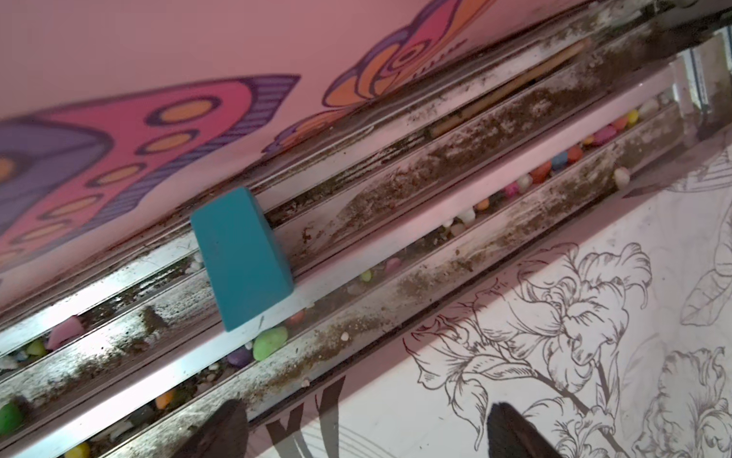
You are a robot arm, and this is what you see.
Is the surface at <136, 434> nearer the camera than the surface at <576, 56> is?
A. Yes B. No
A. Yes
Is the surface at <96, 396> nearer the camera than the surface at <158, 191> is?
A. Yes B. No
B. No
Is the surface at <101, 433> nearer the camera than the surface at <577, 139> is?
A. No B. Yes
B. Yes
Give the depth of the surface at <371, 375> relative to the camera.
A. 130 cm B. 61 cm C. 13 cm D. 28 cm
C. 13 cm
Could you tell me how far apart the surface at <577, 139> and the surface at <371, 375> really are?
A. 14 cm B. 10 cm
A. 14 cm
